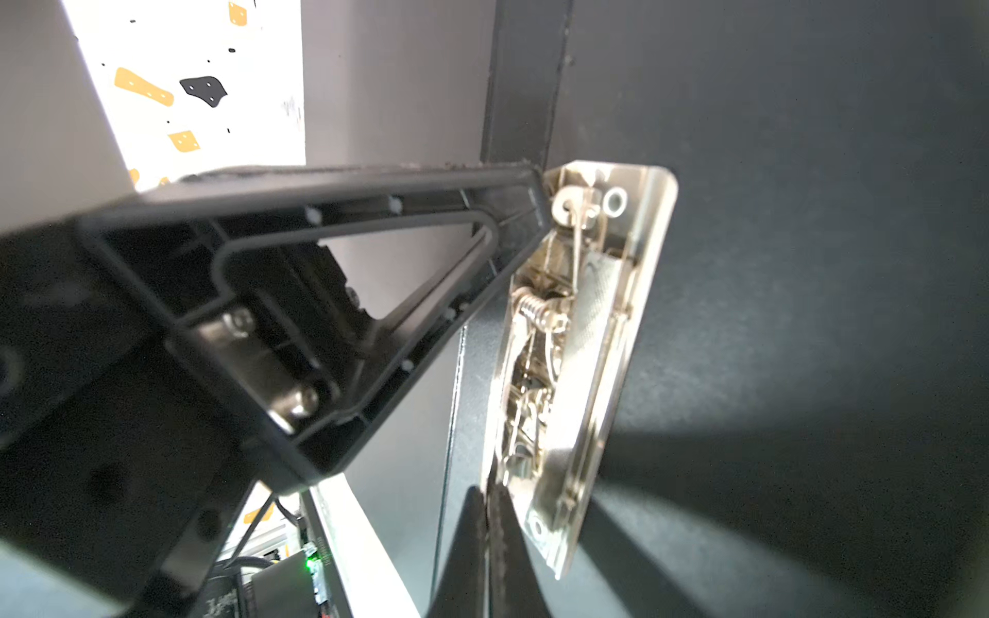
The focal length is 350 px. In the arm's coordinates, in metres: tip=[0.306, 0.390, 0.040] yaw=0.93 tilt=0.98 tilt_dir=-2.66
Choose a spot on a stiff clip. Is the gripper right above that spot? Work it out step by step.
Stiff clip: at (589, 321)
Where the gripper would land: (527, 481)
Offset right in the image ≈ 0.022 m
Offset up in the image ≈ 0.049 m
Image right, in the arm's axes = (cos(yaw), sin(yaw)) = (cos(0.93), sin(0.93)) = (0.598, 0.802)
Image up, in the arm's axes = (-sin(yaw), cos(yaw)) = (-0.802, 0.598)
Move = offset right × image right + offset up × image up = 0.022 × (0.598, 0.802) + 0.049 × (-0.802, 0.598) = (-0.026, 0.047) m
Target = tip + move = (0.306, 0.390) + (-0.026, 0.047) = (0.280, 0.437) m
Distance to move = √((-0.026)² + 0.047²) = 0.054 m
Lined up (within 0.02 m)? 0.054 ≥ 0.02, so no
